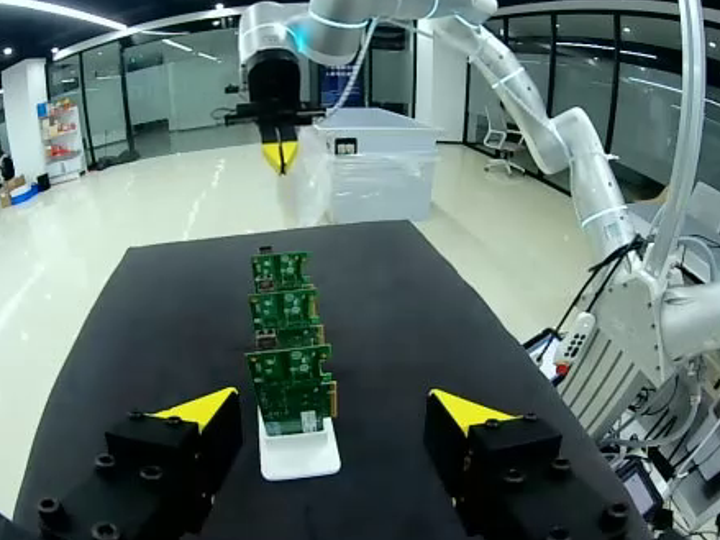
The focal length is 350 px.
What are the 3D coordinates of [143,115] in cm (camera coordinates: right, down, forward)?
(-353.1, -254.8, 445.2)

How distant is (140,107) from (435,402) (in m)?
6.217

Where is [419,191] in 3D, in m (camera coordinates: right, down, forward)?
(0.469, -0.620, 2.658)

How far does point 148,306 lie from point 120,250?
2.362 m

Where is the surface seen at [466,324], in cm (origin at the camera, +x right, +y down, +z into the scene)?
(16.7, 8.4, 51.8)

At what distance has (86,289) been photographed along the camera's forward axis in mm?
1811

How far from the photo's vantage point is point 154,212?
2.927 metres

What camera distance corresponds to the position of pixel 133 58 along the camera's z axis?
156.37 inches

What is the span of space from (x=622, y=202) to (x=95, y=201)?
15.604 feet

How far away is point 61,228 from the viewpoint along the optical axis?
2653 millimetres

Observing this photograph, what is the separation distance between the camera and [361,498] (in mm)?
280

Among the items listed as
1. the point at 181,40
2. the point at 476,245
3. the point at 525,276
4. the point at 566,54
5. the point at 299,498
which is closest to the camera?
the point at 299,498

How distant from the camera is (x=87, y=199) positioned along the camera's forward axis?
3.364 meters

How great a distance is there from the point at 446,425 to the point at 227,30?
612.4 centimetres

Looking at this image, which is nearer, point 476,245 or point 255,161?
point 476,245

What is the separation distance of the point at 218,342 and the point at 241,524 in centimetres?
27.2

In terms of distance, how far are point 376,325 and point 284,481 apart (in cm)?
27.3

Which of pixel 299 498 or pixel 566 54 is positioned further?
pixel 566 54

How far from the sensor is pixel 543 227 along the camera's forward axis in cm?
294.4

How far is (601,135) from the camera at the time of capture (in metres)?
3.164

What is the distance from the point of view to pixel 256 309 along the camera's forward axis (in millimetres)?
314

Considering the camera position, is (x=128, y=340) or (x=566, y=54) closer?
(x=128, y=340)

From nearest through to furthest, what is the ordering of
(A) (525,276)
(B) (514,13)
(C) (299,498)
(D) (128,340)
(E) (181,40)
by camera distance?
(C) (299,498)
(D) (128,340)
(A) (525,276)
(B) (514,13)
(E) (181,40)
